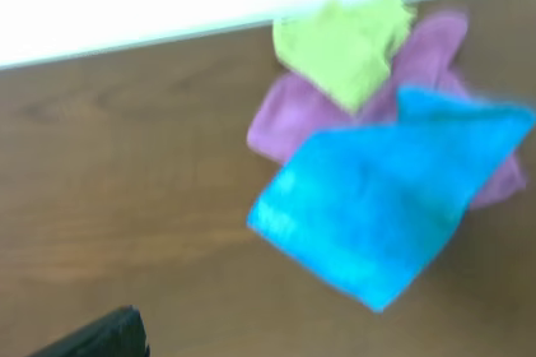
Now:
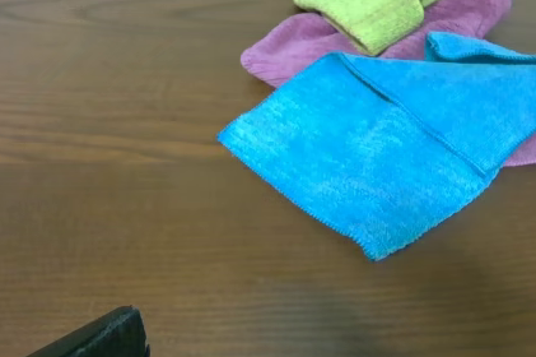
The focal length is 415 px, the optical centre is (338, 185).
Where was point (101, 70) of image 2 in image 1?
[136, 167]
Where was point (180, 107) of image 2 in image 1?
[209, 195]
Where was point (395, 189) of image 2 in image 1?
[385, 250]
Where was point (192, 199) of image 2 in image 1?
[241, 280]
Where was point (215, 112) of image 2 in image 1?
[238, 194]
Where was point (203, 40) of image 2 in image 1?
[208, 115]
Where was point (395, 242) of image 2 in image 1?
[391, 294]
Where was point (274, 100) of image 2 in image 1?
[282, 180]
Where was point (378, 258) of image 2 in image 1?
[380, 308]
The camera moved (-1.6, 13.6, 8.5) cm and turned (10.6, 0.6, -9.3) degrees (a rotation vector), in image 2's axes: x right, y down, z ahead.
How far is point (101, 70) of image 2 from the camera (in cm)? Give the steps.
Match in image 1: (136, 167)
Lens distortion: small
Corrected for the turn = (136, 167) rotated by (-10.6, -0.6, 9.3) degrees = (130, 211)
Disparity in y = 211 - 70 = 141 px
Pixels from centre = 211 - 185 = 26 px
Depth = (focal length · move down - pixels from centre · move ahead) / disparity = (415 · 13.6 - 26 · 8.5) / 141 = (5644 - 221) / 141 = 5423 / 141 = 38.5 cm
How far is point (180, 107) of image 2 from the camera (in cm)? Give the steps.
Match in image 1: (209, 195)
Lens distortion: small
Corrected for the turn = (209, 195) rotated by (-10.6, -0.6, 9.3) degrees = (196, 251)
Disparity in y = 251 - 107 = 144 px
Pixels from centre = 251 - 185 = 66 px
Depth = (focal length · move down - pixels from centre · move ahead) / disparity = (415 · 13.6 - 66 · 8.5) / 144 = (5644 - 561) / 144 = 5083 / 144 = 35.3 cm
